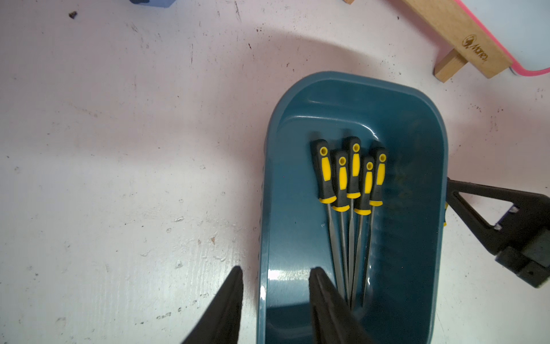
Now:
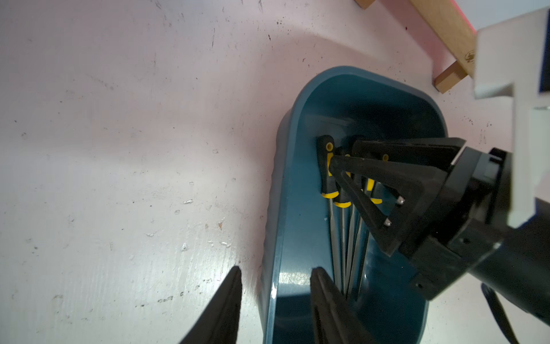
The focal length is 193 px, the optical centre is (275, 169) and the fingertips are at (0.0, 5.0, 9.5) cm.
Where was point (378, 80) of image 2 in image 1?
[363, 82]
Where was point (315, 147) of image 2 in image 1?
[307, 152]
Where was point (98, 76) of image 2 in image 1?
[81, 105]
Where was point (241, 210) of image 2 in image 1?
[233, 223]
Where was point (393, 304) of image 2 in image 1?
[398, 310]
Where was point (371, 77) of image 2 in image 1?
[354, 80]
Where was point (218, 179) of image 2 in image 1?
[207, 194]
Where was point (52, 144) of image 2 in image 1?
[43, 175]
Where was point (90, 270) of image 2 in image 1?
[89, 292]
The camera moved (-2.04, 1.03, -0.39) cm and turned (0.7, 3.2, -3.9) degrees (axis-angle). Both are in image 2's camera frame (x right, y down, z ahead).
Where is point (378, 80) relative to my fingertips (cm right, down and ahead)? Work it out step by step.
Match in image 1: (363, 82)
Lens distortion: small
Without the rotation = (363, 82) rotated by (-0.7, -3.2, 3.9) degrees = (355, 93)
Shift in x = 355 - 378 = -23 px
Pixels from centre = 355 - 275 = 80 px
Depth = (focal length * move right - pixels from centre * move ahead) / shift = (193 * (-2.04) - 80 * (-0.39)) / (-23) = (-393.72 - (-31.2)) / (-23) = -362.52 / (-23) = 15.8 cm
Right of the camera: about 8.5 cm
Down from the camera: about -6.9 cm
Offset = (right, down, depth) - fingertips = (8.5, -6.9, 15.8) - (0.0, 5.0, 9.5) = (8.5, -11.9, 6.3) cm
Would closing now pinch that exact spot? no
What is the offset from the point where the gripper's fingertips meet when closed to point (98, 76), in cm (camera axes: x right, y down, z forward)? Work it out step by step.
Match in image 1: (81, 105)
Lens distortion: small
Without the rotation = (81, 105) rotated by (-0.7, -3.2, 3.9) degrees = (64, 90)
Shift in x = 64 - 98 = -34 px
Pixels from centre = 64 - 275 = -211 px
Depth = (focal length * move right - pixels from centre * move ahead) / shift = (193 * (-2.04) - (-211) * (-0.39)) / (-34) = (-393.72 - 82.29) / (-34) = -476.01 / (-34) = 14.0 cm
Right of the camera: about -12.9 cm
Down from the camera: about -6.4 cm
Offset = (right, down, depth) - fingertips = (-12.9, -6.4, 14.0) - (0.0, 5.0, 9.5) = (-12.9, -11.4, 4.5) cm
Would closing now pinch that exact spot? no
